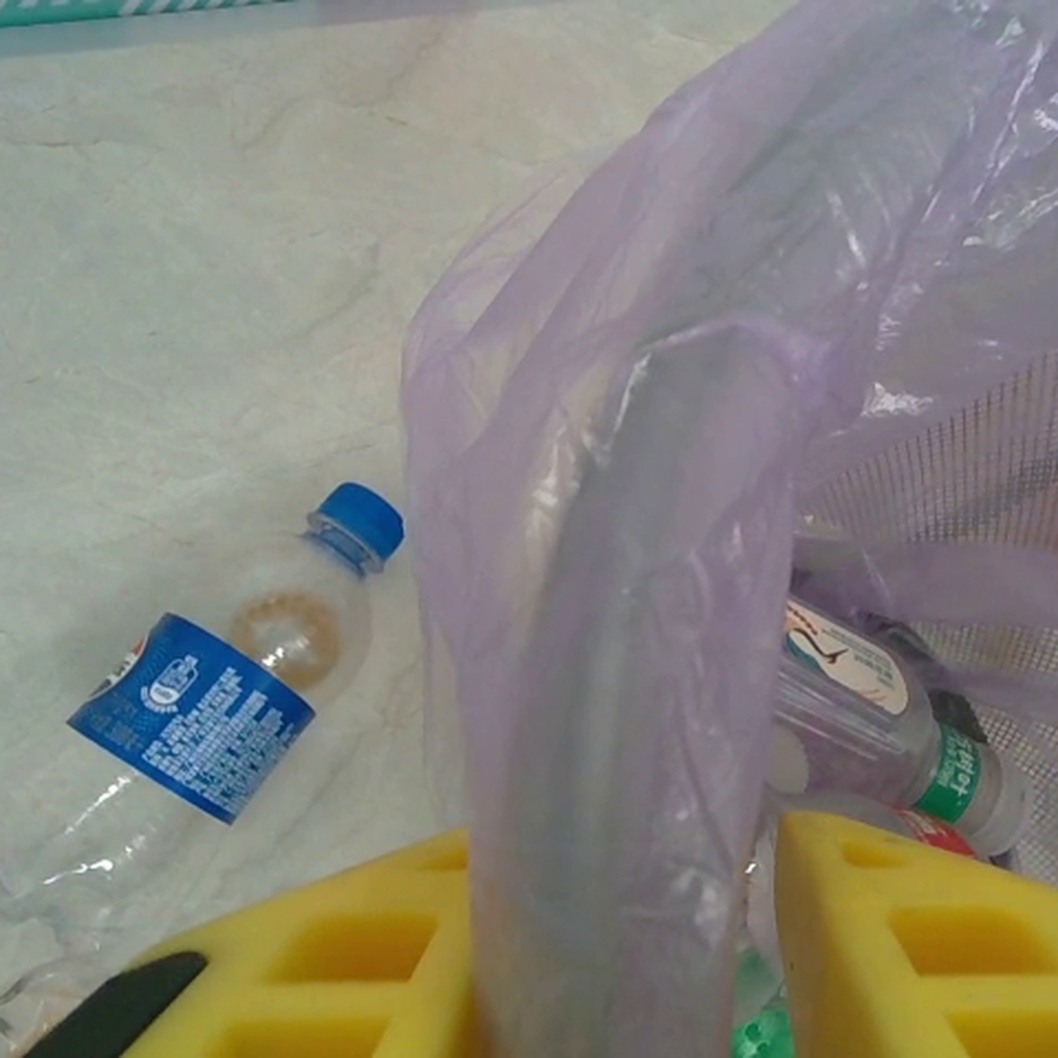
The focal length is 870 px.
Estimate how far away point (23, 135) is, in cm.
34.0
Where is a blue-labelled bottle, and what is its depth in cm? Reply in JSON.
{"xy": [190, 717], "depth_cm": 24.7}
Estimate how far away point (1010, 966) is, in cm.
6.8
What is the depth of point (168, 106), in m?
0.36
